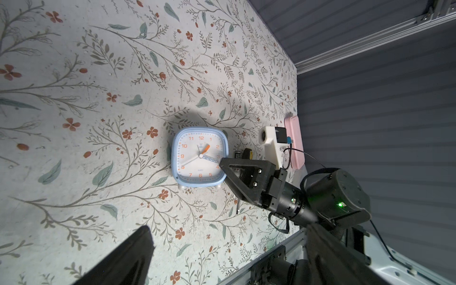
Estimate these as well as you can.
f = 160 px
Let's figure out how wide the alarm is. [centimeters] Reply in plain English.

The width across the alarm works out to 8.7cm.

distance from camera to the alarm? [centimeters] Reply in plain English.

From the lens, the alarm is about 25.1cm away.

